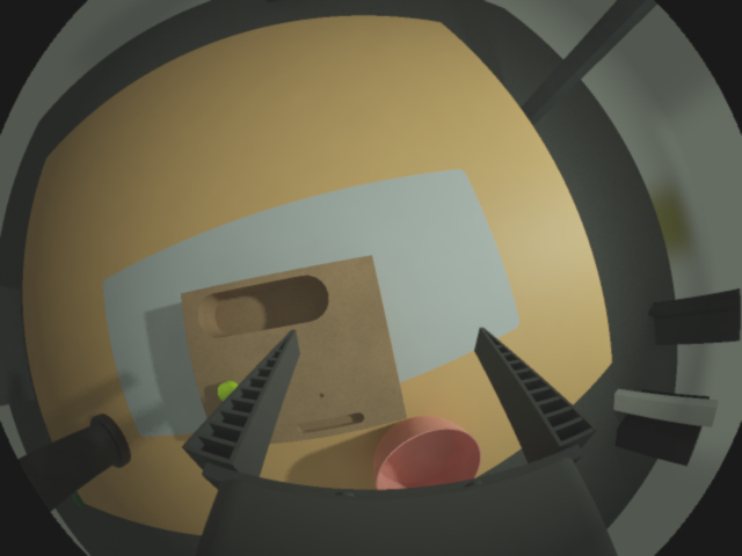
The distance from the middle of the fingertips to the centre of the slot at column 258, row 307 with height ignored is 4 in.
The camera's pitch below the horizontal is 78°.
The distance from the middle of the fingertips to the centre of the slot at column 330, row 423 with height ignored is 4 in.
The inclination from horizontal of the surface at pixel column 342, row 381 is 0°.
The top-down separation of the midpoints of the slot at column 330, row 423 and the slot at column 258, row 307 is 5 in.
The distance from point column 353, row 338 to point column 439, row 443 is 7 in.
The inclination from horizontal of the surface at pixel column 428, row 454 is 0°.
